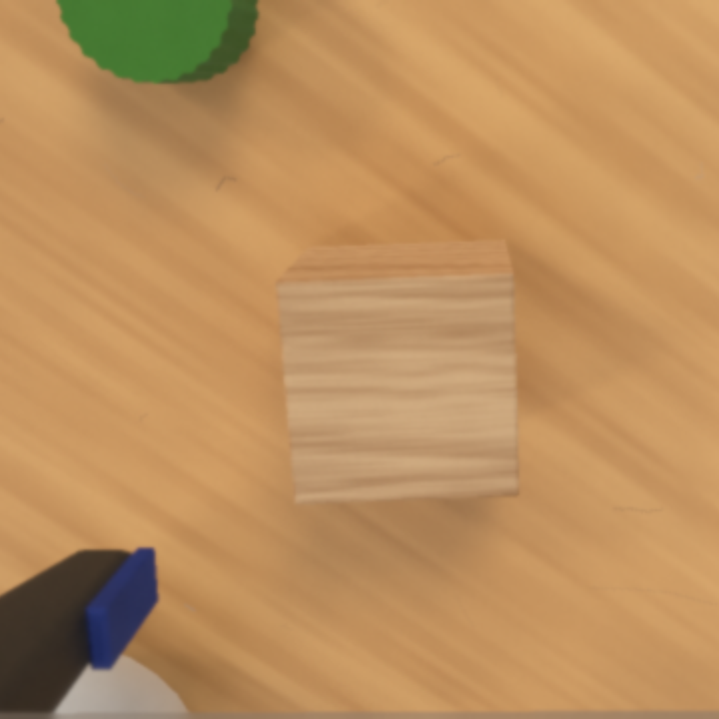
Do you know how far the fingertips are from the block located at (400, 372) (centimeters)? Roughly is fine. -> 4
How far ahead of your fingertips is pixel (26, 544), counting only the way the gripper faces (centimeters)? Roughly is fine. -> 7
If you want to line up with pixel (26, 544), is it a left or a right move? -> left
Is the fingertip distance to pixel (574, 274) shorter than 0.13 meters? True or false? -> True.
